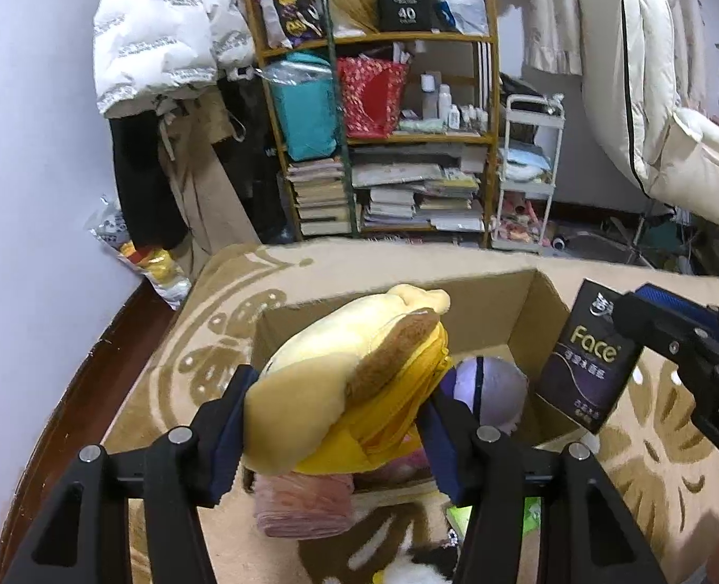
The range from the camera to the spot at pixel [413, 211] is 1.073 meters.
Relative to the camera, the spot at pixel [128, 447] sits at a depth of 0.274 meters.
Taking depth into account, the spot at pixel [202, 254] and the spot at pixel [232, 359] are 0.795 meters apart.
From the viewpoint of this photo, the spot at pixel [232, 359] is 0.362 meters away.
Measured point to point, the spot at pixel [413, 211] and the spot at pixel [505, 207] are 0.383 meters apart.
Seen from the camera, the spot at pixel [409, 215] lies at a depth of 1.080 meters.
Measured from the camera, the spot at pixel [202, 254] is 1.023 meters away.
The spot at pixel [505, 207] has a depth from the camera of 1.123 meters.
